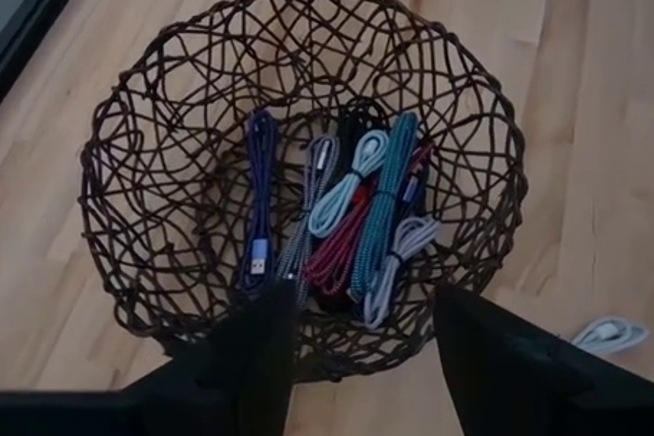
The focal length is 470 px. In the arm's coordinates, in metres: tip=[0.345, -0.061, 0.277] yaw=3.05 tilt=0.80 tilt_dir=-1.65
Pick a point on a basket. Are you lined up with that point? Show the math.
Basket: at (309, 49)
Where the gripper would land if lowered vertically: (350, 409)
Offset right in the picture ≈ -0.035 m
Offset up in the picture ≈ 0.308 m
Picture right, in the arm's axes = (cos(yaw), sin(yaw)) = (cos(3.05), sin(3.05)) = (-0.996, 0.091)
Picture up, in the arm's axes = (-sin(yaw), cos(yaw)) = (-0.091, -0.996)
Move = offset right × picture right + offset up × picture up = -0.035 × (-0.996, 0.091) + 0.308 × (-0.091, -0.996) = (0.007, -0.310) m
Target = tip + move = (0.345, -0.061) + (0.007, -0.310) = (0.352, -0.371) m
Length of the move = √(0.007² + (-0.310)²) = 0.310 m
Lined up (within 0.02 m)? 0.310 ≥ 0.02, so no
